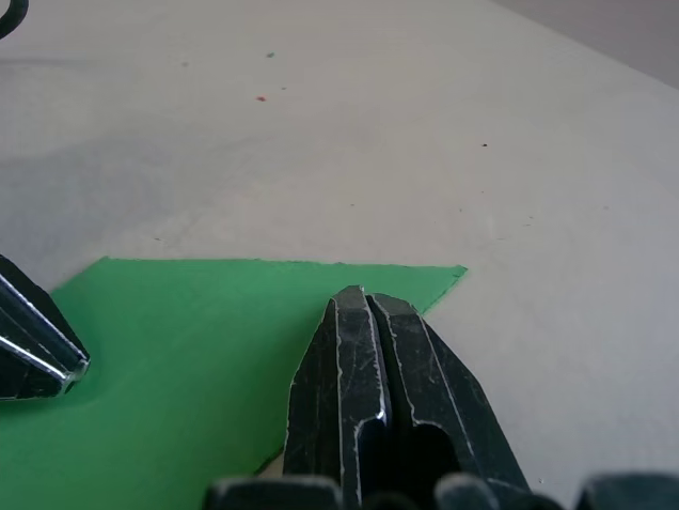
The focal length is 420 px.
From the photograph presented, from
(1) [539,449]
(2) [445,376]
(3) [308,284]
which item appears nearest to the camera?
(2) [445,376]

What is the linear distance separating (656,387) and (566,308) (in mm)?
26

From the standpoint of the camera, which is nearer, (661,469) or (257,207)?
(661,469)

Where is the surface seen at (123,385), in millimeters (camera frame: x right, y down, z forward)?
(-49, 29, 93)

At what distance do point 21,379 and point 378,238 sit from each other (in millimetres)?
92

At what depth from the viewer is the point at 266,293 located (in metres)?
0.110

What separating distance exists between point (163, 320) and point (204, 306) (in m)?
0.010

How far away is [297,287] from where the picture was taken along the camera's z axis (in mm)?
112

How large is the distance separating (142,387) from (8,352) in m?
0.027

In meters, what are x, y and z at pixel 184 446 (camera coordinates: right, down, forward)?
(-0.032, 0.039, 0.085)

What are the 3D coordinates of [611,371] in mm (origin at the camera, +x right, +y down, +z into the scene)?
(65, 28, 99)

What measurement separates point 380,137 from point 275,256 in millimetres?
68

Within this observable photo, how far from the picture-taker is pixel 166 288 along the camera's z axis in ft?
0.361

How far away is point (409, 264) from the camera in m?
0.118

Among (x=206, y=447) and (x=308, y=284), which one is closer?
(x=206, y=447)

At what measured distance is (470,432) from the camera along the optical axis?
5.7 centimetres

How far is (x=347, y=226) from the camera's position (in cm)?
12.7

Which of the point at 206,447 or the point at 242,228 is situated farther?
the point at 242,228

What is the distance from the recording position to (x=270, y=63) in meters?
0.190

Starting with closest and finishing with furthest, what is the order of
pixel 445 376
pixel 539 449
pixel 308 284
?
pixel 445 376 < pixel 539 449 < pixel 308 284

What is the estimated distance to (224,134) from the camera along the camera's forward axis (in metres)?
0.156

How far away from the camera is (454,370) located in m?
0.067

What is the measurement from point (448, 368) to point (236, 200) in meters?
0.091
